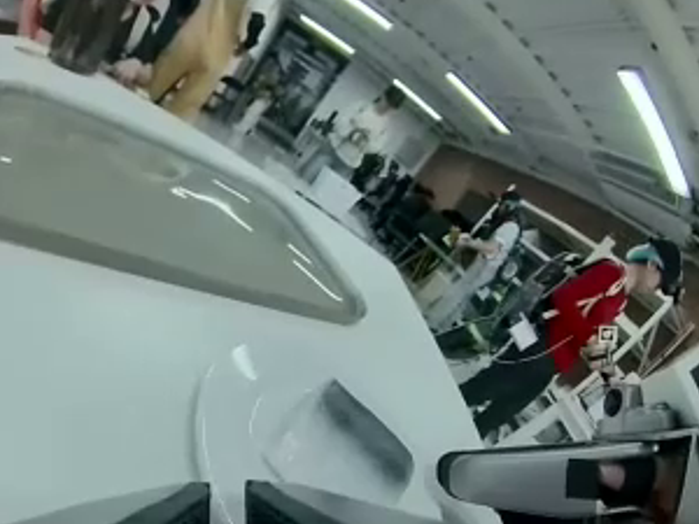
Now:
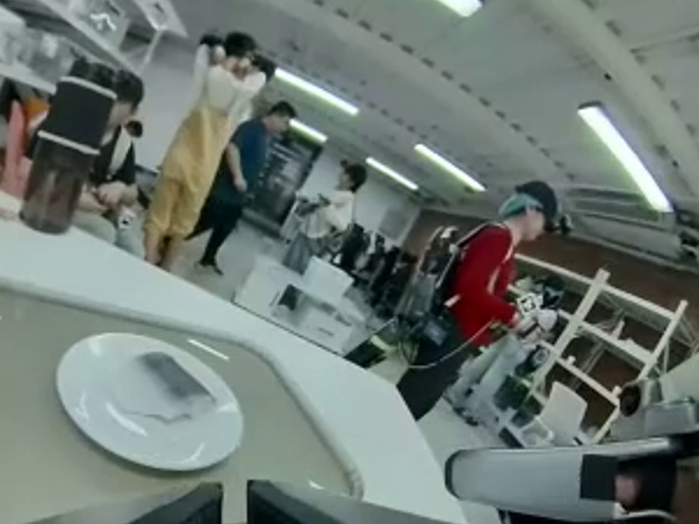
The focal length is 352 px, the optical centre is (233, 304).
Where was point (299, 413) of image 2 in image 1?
[309, 248]
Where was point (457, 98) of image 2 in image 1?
[497, 33]
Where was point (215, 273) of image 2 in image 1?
hidden
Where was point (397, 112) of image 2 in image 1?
[432, 36]
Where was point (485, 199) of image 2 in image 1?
[509, 143]
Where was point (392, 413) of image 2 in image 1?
[392, 283]
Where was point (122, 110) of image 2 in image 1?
out of view
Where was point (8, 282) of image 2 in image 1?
[43, 92]
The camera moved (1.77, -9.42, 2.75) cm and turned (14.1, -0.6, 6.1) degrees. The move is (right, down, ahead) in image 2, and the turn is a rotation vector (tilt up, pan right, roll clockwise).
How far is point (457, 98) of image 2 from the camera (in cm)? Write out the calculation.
Same point in image 1: (497, 33)
Lens distortion: too large to triangulate
Estimated depth: about 302.0 cm
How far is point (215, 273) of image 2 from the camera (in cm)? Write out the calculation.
Same point in image 1: hidden, so can't triangulate
Estimated depth: about 337.5 cm
